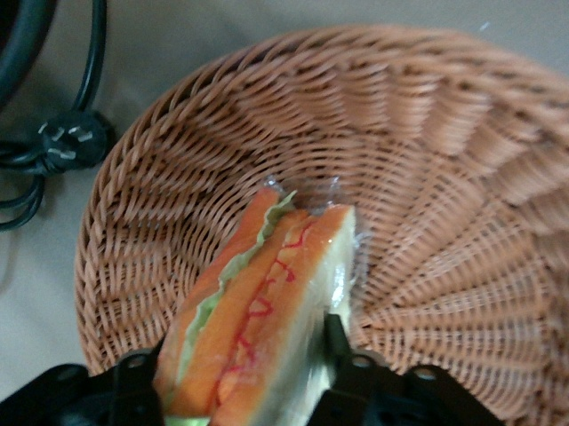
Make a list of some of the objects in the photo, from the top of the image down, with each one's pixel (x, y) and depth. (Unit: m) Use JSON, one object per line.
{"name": "black power plug", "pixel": [72, 139], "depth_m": 0.208}
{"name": "brown wicker basket", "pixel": [452, 148], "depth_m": 0.157}

